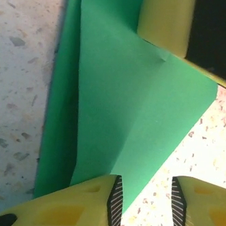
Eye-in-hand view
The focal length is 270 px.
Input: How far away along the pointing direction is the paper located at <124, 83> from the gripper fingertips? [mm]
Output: around 27 millimeters
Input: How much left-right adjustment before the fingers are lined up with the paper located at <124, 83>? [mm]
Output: 9 millimeters to the left
